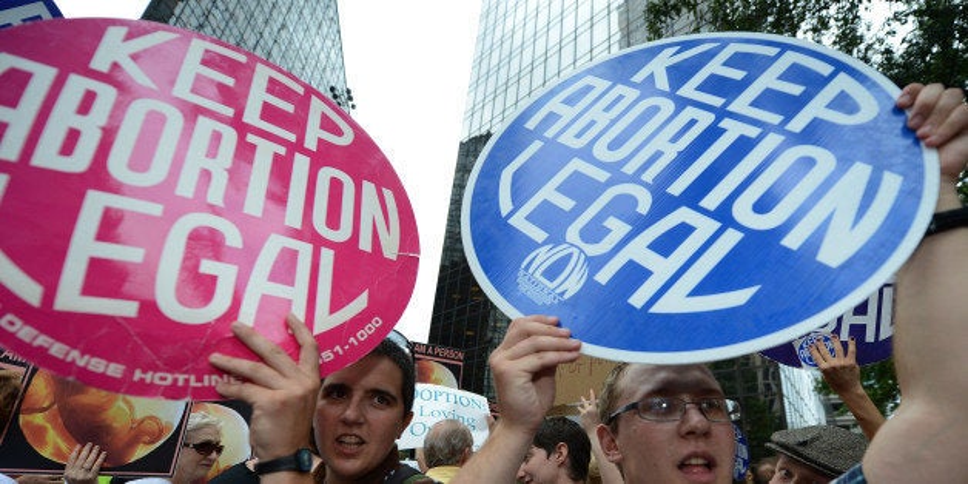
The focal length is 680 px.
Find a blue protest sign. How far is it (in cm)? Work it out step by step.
Pixel: (697, 199)
Endpoints: (466, 231), (933, 162)
Apparent size = √((933 − 466)² + (231 − 162)²) = 472 px
Actual size ≈ 51.6 cm
Distance = focal length × actual size / apparent size = 680 × 51.6 / 472 = 74.3 cm
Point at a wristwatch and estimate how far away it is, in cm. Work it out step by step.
Pixel: (287, 463)
Endpoints: (256, 469), (312, 458)
Apparent size = √((312 − 256)² + (469 − 458)²) = 57 px
Actual size ≈ 5.6 cm
Distance = focal length × actual size / apparent size = 680 × 5.6 / 57 = 66.8 cm
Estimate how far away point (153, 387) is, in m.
0.657
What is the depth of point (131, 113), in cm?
72.5
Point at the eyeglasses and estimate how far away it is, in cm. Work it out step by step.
Pixel: (678, 409)
Endpoints: (609, 415), (739, 409)
Apparent size = √((739 − 609)² + (415 − 409)²) = 130 px
Actual size ≈ 16.6 cm
Distance = focal length × actual size / apparent size = 680 × 16.6 / 130 = 86.8 cm
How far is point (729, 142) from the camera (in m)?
0.761
